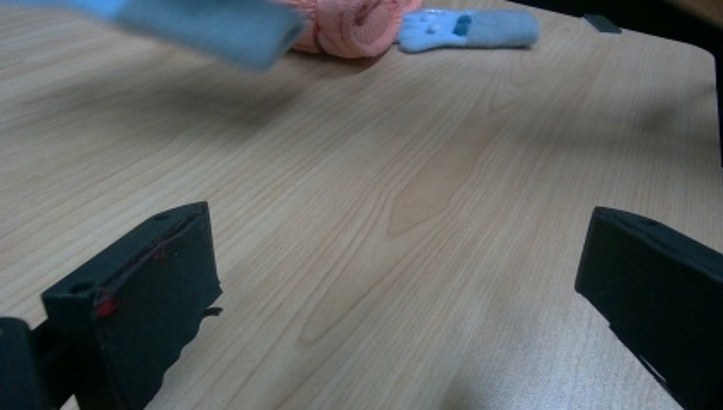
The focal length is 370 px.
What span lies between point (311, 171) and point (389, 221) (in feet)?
0.162

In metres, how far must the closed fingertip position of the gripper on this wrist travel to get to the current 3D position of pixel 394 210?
0.058

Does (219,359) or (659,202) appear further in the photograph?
(659,202)

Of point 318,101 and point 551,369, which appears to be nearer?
point 551,369

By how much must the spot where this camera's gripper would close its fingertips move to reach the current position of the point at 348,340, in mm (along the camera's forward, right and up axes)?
(13, -14, -39)

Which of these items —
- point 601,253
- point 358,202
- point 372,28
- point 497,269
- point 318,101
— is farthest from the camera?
point 372,28

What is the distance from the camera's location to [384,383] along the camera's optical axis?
0.384 ft

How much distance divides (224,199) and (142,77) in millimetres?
140

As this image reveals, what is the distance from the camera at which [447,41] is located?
0.986ft

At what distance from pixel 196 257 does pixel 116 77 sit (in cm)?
22.8

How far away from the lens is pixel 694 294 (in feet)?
0.199

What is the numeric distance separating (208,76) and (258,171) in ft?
0.368

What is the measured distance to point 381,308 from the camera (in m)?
0.135

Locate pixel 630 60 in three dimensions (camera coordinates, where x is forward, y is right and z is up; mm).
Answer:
(314, 230, 124)

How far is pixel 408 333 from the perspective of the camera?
0.129 meters

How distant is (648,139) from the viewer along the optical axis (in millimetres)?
227

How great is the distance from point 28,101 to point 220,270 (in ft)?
0.602

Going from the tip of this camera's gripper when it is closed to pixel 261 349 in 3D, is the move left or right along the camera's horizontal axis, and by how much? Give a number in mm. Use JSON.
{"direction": "left", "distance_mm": 43}

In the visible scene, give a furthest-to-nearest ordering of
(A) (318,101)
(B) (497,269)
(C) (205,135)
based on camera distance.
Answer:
(A) (318,101)
(C) (205,135)
(B) (497,269)

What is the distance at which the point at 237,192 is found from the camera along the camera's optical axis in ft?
0.571

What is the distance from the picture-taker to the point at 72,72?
0.246m

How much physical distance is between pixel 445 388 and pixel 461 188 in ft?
0.319

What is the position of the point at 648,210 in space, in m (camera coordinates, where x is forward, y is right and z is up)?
(0.181, 0.141, -0.003)

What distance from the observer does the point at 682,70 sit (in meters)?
0.305

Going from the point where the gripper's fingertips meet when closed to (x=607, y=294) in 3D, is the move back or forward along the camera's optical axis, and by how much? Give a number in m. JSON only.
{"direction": "back", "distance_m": 0.035}

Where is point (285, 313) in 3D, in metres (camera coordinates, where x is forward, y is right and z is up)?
(0.132, -0.027, -0.038)

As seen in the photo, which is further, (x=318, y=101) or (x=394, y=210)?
(x=318, y=101)
